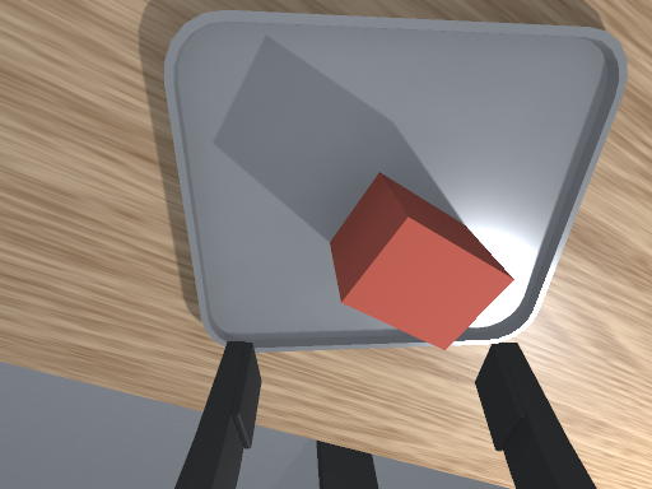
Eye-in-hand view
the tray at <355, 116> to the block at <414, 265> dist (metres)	0.077
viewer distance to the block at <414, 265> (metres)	0.161
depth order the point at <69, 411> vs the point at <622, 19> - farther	point at <69, 411>
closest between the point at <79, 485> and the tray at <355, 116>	tray at <355, 116>
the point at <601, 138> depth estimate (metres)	0.191
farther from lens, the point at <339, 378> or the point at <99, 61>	point at <339, 378>
